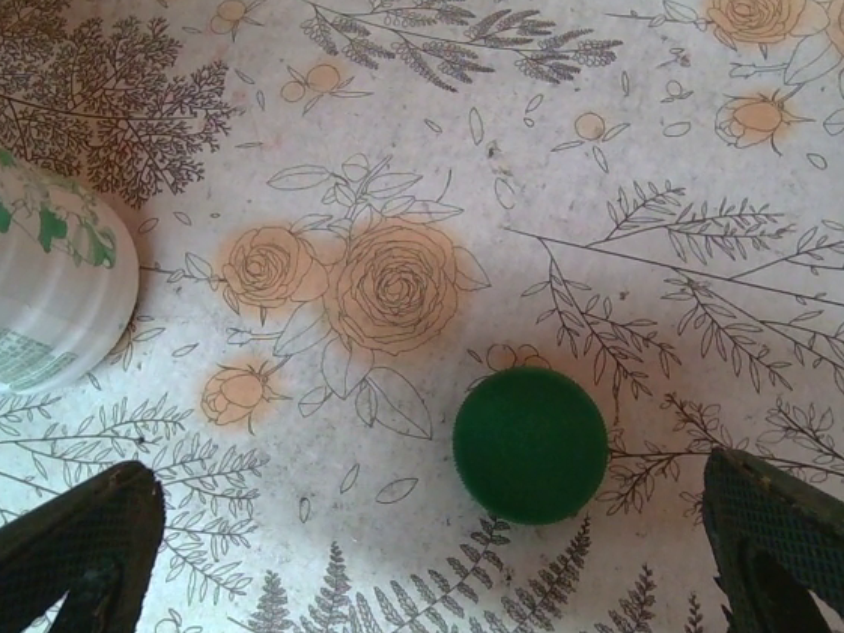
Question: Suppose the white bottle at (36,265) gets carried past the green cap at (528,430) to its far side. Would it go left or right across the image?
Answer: Right

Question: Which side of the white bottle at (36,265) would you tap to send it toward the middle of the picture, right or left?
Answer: Left

